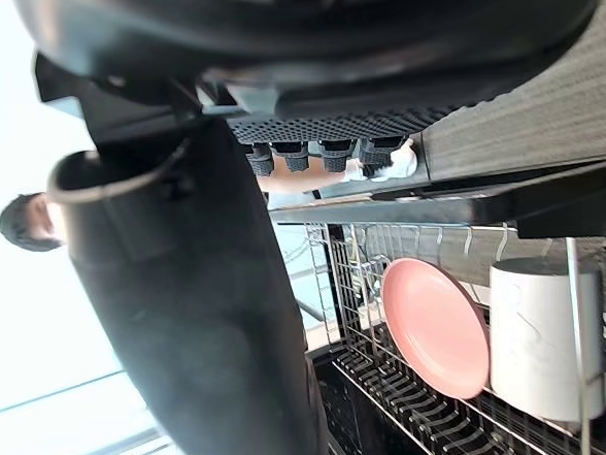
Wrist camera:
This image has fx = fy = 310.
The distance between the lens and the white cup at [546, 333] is 239 mm.
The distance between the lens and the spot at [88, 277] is 51 mm.
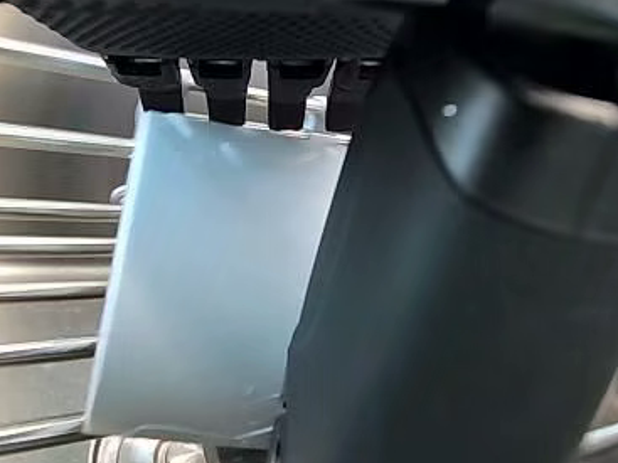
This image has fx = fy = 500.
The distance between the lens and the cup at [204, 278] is 113 mm.
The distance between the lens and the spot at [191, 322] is 114 mm.
